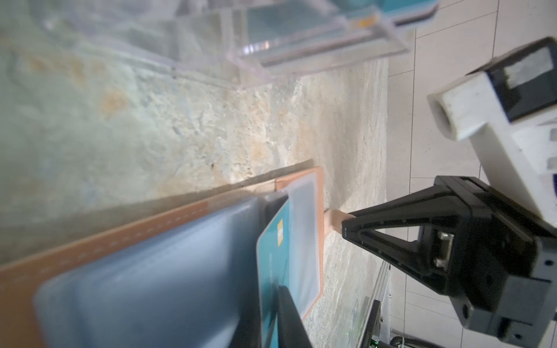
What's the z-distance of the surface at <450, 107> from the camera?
11.4 centimeters
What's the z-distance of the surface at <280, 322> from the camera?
7.1 centimeters
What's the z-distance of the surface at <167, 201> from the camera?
6.5 centimeters
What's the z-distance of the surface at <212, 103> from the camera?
7.7 centimeters
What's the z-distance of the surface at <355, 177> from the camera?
24.4 centimeters
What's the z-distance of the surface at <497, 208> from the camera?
12.3 centimeters
